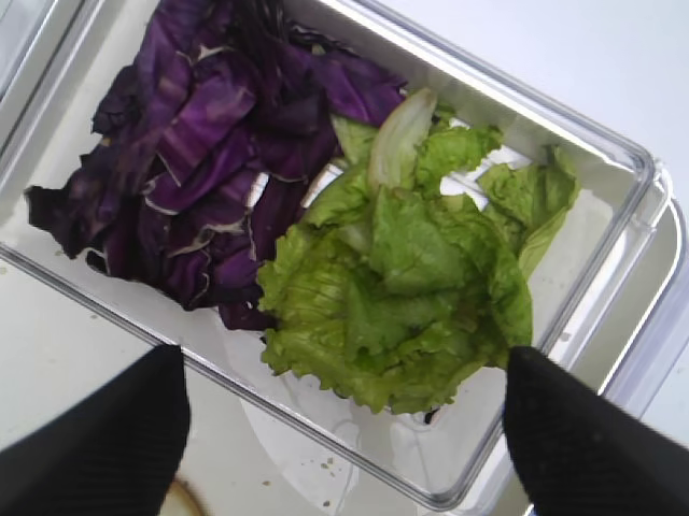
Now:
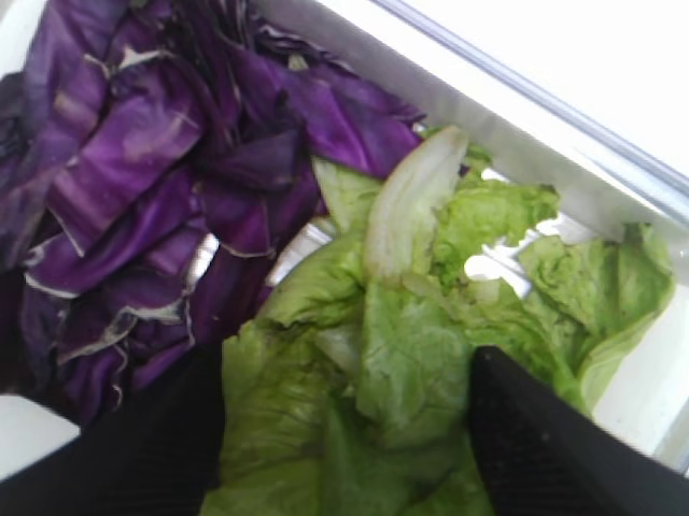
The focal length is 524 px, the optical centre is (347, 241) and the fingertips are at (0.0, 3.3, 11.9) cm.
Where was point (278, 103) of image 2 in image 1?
[306, 78]
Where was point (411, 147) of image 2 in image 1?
[398, 104]
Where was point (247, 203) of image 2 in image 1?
[287, 146]
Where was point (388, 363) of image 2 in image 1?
[390, 238]
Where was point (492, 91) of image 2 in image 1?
[451, 62]
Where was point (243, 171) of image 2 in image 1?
[285, 124]
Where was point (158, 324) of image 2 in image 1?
[229, 235]
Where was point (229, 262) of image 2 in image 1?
[278, 187]
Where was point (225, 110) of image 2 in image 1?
[270, 84]
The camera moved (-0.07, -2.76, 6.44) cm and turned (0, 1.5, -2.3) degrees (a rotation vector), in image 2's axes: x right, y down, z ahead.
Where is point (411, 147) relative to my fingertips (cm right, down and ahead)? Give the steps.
Match in image 1: (398, 104)
Lens distortion: small
Corrected for the turn = (398, 104) rotated by (0, -1.5, 2.3) degrees = (390, 106)
Shift in y = 106 - 147 = -41 px
Pixels from centre = 106 - 241 = -135 px
Depth = (focal length * move down - pixels from centre * move ahead) / shift = (524 * (-2.76) - (-135) * 6.44) / (-41) = (-1446.24 - (-869.4)) / (-41) = -576.84 / (-41) = 14.1 cm
Right of the camera = (x - centre x) * depth / focal length = (411 - 347) * 14.1 / 524 = 1.7 cm
Down from the camera = (y - centre y) * depth / focal length = (147 - 241) * 14.1 / 524 = -2.5 cm
Offset = (right, down, depth) - fingertips = (1.7, -2.5, 14.1) - (0.0, 3.3, 11.9) = (1.7, -5.8, 2.2) cm
Would closing now pinch that exact spot? no
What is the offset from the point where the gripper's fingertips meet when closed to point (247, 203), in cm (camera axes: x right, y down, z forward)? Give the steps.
Match in image 1: (287, 146)
Lens distortion: small
Corrected for the turn = (287, 146) rotated by (0, -1.5, 2.3) degrees = (277, 143)
Shift in y = 143 - 203 = -60 px
Pixels from centre = 143 - 241 = -98 px
Depth = (focal length * move down - pixels from centre * move ahead) / shift = (524 * (-2.76) - (-98) * 6.44) / (-60) = (-1446.24 - (-631.12)) / (-60) = -815.12 / (-60) = 13.6 cm
Right of the camera = (x - centre x) * depth / focal length = (247 - 347) * 13.6 / 524 = -2.6 cm
Down from the camera = (y - centre y) * depth / focal length = (203 - 241) * 13.6 / 524 = -1.0 cm
Offset = (right, down, depth) - fingertips = (-2.6, -1.0, 13.6) - (0.0, 3.3, 11.9) = (-2.6, -4.3, 1.7) cm
Would closing now pinch that exact spot? no
